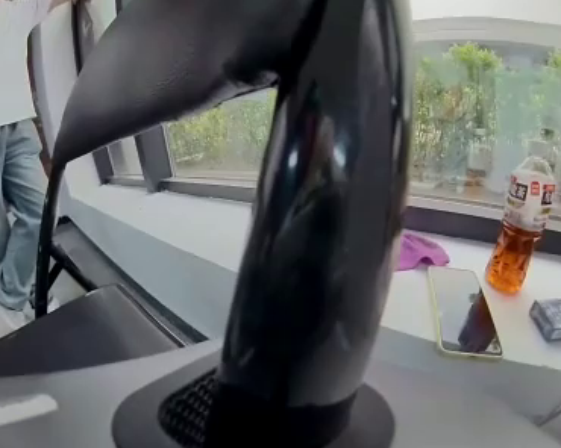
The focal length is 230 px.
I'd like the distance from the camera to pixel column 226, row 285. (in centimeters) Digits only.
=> 41.0
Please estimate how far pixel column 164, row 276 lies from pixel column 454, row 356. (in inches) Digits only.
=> 25.3
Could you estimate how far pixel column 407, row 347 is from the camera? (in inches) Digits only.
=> 9.4
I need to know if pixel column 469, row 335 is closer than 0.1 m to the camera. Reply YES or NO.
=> NO
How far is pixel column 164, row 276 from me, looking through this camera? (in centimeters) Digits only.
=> 58.7
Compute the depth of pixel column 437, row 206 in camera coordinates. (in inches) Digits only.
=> 16.6
